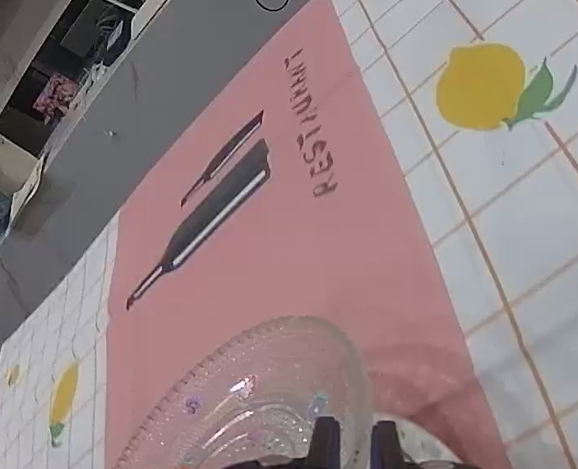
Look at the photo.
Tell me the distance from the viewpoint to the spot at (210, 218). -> Roughly 0.421 meters from the viewpoint.
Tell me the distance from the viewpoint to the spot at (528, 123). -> Roughly 0.239 meters from the viewpoint.
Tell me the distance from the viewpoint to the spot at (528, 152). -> Roughly 0.233 meters from the viewpoint.
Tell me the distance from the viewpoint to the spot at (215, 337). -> Roughly 0.353 meters from the viewpoint.
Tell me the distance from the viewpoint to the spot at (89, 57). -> Roughly 1.714 meters from the viewpoint.
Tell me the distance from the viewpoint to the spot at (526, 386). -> Roughly 0.189 meters from the viewpoint.
